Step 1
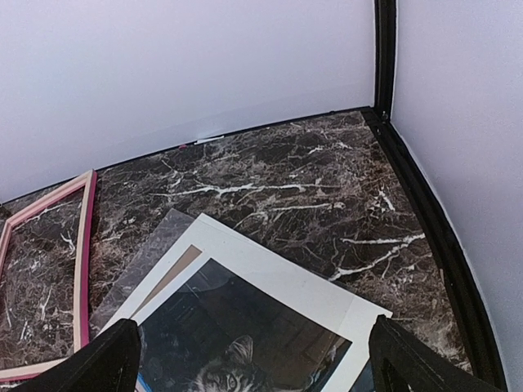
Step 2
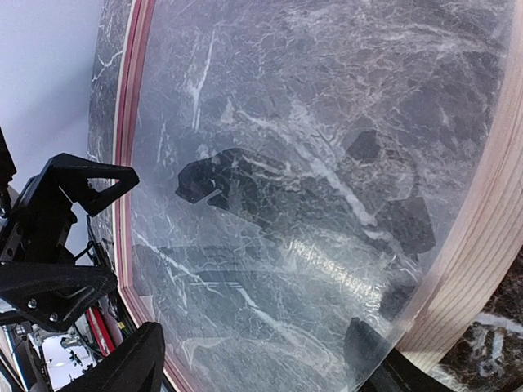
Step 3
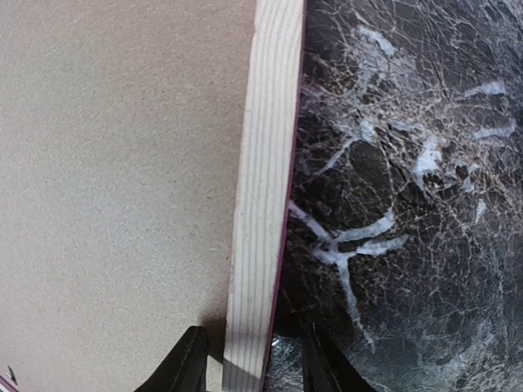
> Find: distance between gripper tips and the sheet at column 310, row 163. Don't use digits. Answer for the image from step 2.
seven centimetres
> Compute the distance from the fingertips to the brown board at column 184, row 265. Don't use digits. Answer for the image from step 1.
thirty centimetres
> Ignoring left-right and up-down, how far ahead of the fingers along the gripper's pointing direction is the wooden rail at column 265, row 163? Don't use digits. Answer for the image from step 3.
two centimetres
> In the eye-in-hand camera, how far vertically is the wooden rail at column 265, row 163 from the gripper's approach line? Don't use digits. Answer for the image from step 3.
up: six centimetres
